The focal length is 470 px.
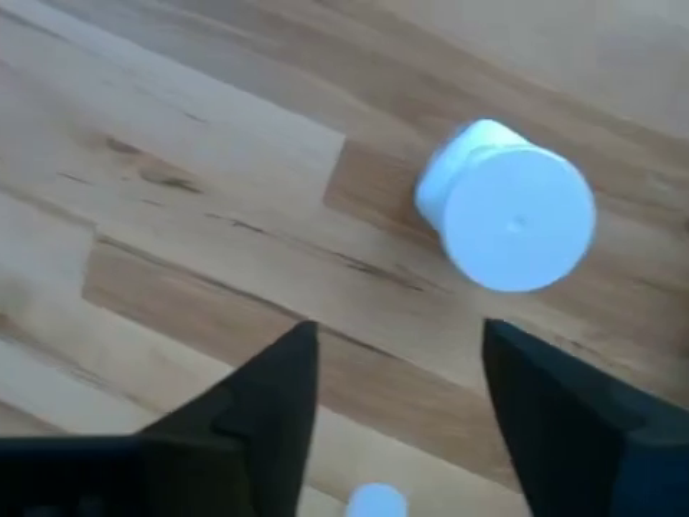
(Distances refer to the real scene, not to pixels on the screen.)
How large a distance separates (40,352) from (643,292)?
1.029 ft

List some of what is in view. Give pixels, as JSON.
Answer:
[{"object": "white-capped bottle", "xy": [505, 216]}]

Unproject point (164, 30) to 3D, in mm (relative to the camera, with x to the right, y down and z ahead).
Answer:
(-79, -100, 207)

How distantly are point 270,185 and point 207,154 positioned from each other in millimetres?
33

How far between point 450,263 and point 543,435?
0.14 meters

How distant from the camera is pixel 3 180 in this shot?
0.791ft

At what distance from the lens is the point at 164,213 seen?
23.1cm

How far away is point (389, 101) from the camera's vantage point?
19.9 cm

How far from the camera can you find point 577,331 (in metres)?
0.21

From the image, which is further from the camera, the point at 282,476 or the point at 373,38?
the point at 373,38

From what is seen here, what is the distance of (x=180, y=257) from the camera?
23.6 centimetres

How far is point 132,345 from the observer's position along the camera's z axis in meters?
0.26

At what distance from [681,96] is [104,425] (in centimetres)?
33.1

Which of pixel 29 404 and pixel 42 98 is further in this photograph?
pixel 29 404

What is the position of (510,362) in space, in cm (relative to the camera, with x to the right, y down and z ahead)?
(3.2, 2.0, 8.8)

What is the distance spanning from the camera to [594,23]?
0.18 metres

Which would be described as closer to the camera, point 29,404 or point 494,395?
point 494,395

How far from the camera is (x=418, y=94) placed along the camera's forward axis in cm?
19.6
